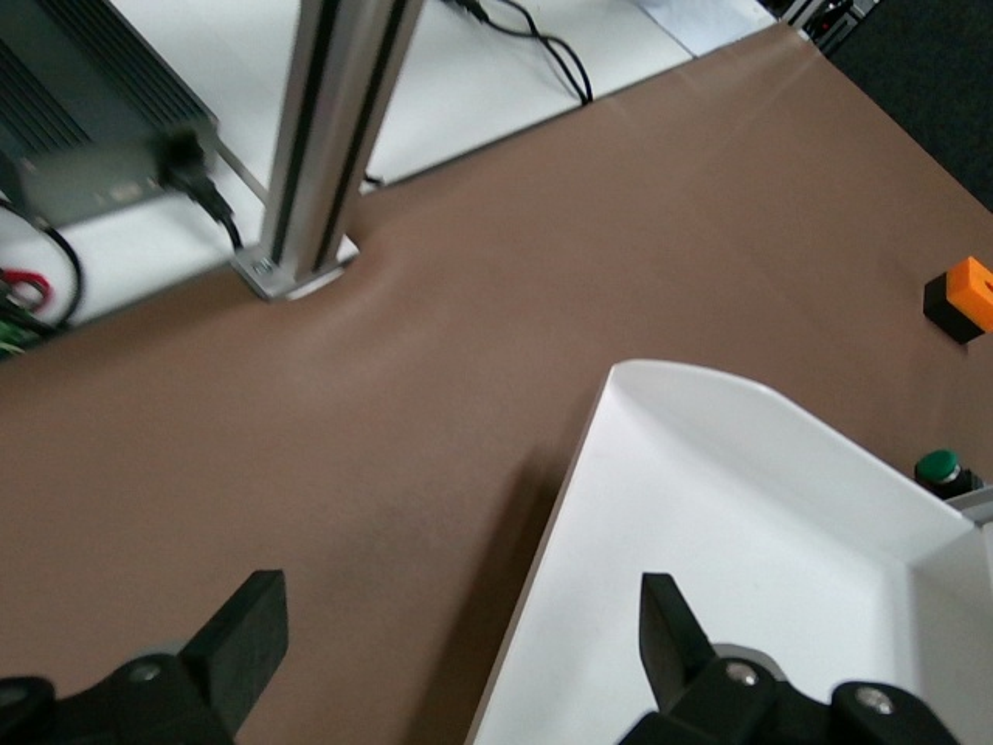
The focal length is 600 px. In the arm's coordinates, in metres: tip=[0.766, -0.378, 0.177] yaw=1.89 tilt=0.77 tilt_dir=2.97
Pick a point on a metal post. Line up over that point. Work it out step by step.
Metal post: pixel (320, 155)
Where the gripper would land: (334, 682)
Error right in the picture: about -0.062 m
Error up in the picture: about 0.235 m
Picture right, in the arm's axes = (cos(yaw), sin(yaw)) = (cos(1.89), sin(1.89)) = (-0.314, 0.949)
Picture up, in the arm's axes = (-sin(yaw), cos(yaw)) = (-0.949, -0.314)
Move = error right * picture right + error up * picture up = -0.062 * (-0.314, 0.949) + 0.235 * (-0.949, -0.314) = (-0.204, -0.133) m
Goal = tip + move = (0.766, -0.378) + (-0.204, -0.133) = (0.562, -0.511) m
Distance to move = sqrt((-0.204)^2 + (-0.133)^2) = 0.244 m
Lined up to begin with (within 0.02 m)? 0.244 >= 0.02, so no
